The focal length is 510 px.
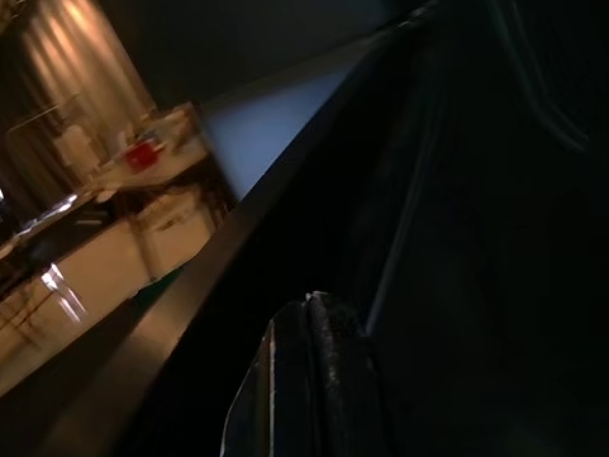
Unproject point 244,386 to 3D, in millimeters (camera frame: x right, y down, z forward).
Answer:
(-10, 26, 84)

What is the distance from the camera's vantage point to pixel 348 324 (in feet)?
0.296

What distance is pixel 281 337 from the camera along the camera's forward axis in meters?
0.090

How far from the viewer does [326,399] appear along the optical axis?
2.94 inches

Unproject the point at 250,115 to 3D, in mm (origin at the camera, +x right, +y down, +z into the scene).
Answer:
(-90, -186, 829)

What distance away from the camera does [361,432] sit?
0.069 metres

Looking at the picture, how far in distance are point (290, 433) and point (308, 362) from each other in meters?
0.014

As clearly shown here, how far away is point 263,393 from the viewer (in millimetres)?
78

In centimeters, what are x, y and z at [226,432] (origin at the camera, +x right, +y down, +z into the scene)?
(-1.3, 3.2, 8.0)

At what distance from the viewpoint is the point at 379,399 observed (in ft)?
0.246

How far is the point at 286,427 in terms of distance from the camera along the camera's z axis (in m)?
0.072

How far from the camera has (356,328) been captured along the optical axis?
89 mm

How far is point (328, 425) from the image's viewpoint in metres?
0.071
